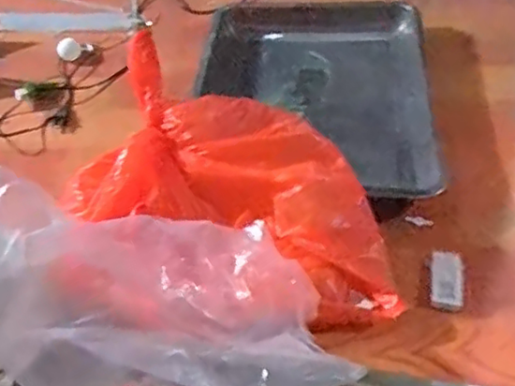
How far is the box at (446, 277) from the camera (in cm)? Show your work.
Endpoints: (446, 251), (446, 310)
Actual size: about 6.4 cm
Size in pixels = 310 - 251 = 59 px
Focal length: about 630 px
Distance = focal length * actual size / size in pixels = 630 * 6.4 / 59 = 68.3 cm
